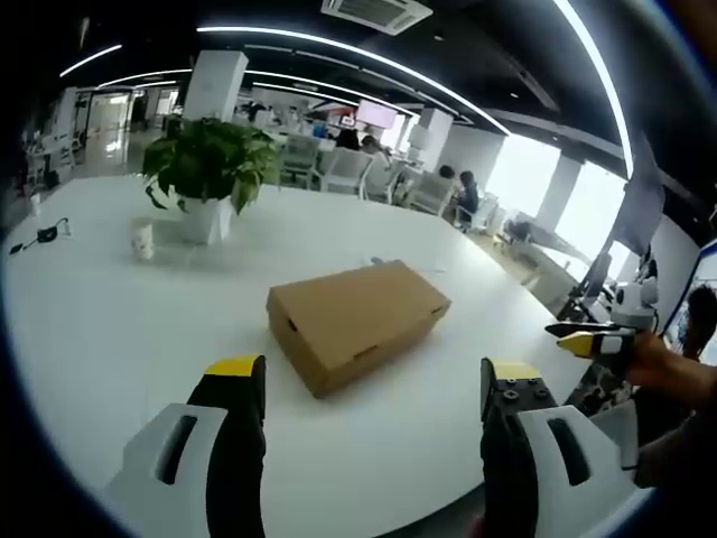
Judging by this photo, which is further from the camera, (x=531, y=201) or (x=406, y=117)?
(x=406, y=117)

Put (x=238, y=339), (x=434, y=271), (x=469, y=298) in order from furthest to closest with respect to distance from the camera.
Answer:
(x=434, y=271) > (x=469, y=298) > (x=238, y=339)

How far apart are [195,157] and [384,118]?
339.8 cm

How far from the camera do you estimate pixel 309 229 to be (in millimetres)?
730

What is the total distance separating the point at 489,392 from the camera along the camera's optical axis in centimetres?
8.3

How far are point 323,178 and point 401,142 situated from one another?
410.8 cm

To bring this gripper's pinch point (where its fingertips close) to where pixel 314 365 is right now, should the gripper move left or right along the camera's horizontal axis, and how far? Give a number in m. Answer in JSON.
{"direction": "left", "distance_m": 0.063}

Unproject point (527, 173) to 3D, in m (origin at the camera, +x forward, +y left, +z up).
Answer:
(4.289, -3.626, 2.010)

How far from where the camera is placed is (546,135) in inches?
146.07

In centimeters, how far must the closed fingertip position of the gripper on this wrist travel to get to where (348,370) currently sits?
18.4

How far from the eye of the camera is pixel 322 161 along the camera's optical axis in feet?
8.717

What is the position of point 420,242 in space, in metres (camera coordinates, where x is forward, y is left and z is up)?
(0.925, -0.206, 0.073)

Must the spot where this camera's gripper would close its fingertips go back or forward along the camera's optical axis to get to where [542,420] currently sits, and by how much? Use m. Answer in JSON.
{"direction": "back", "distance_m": 0.074}

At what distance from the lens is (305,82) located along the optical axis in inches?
194.95

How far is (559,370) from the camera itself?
0.459 metres

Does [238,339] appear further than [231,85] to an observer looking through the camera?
No

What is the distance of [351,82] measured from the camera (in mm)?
5145

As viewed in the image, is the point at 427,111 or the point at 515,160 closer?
the point at 515,160

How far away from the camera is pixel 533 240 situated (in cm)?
400.2

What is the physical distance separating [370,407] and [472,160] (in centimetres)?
638.8

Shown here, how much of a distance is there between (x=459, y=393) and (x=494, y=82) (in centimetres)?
513.6

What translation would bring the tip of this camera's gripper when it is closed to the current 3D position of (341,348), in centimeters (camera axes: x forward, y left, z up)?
(15.1, 3.1, -5.5)

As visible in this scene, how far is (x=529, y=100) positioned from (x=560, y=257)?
3347mm

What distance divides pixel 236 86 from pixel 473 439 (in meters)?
6.121

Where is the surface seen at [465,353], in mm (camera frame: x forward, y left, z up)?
(453, -207, -198)

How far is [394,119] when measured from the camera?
3129 millimetres

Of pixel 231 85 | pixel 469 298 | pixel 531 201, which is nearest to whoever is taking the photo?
pixel 469 298
